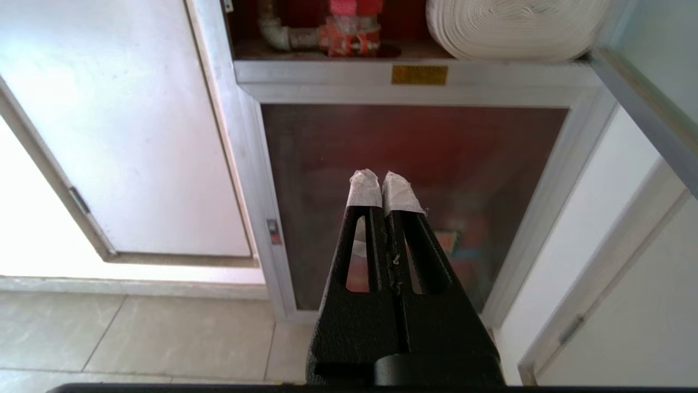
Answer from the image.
1. What's the camera's distance to pixel (58,235)? No need to be exact. Say it as you would aloud.
One hundred eighteen centimetres
2. What's the distance from my viewpoint to pixel (139,30)? No need to be exact. Say it as you would aloud.
Seventy-eight centimetres
3. how far away is pixel (139,30) from pixel (132,343)
No need to be exact. Say it as you would aloud.
One hundred three centimetres
4. From the camera, how far is pixel (504,284)? No need to be exact. Say it as you would aloud.
Ninety-seven centimetres
5. What's the distance to pixel (451,215) from the camera position? No need to be exact. Say it as you would aloud.
Eighty-one centimetres
